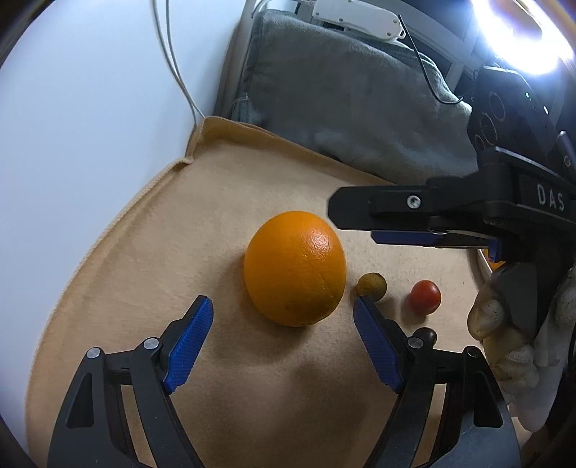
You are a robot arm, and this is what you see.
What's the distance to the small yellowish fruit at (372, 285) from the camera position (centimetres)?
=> 15.8
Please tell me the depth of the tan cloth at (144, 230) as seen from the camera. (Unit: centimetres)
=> 14.9
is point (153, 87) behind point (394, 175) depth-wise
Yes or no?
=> No.
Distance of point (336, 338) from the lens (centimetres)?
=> 13.8
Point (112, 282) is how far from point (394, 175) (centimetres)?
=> 33.4
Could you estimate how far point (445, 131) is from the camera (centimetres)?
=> 21.7
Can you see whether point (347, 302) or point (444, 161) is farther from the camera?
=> point (444, 161)
